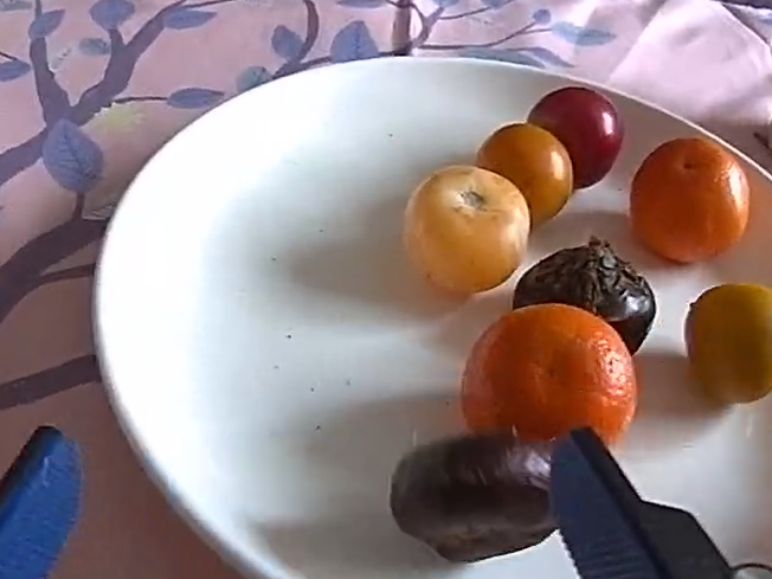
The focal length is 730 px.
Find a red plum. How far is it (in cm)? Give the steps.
Position in the image: (579, 135)
Endpoints: (555, 90), (611, 170)
Size in the image = √((611 - 555)² + (170 - 90)²) = 98 px
Physical size ≈ 3.8 cm
Depth = focal length × physical size / size in the image = 730 × 3.8 / 98 = 28.3 cm
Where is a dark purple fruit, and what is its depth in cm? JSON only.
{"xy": [473, 496], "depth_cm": 14.5}
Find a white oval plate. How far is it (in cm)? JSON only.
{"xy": [277, 301], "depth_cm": 23.5}
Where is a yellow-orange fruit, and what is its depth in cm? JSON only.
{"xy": [741, 342], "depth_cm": 18.5}
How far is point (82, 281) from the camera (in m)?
0.24
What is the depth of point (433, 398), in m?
0.21
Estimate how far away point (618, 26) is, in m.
0.42
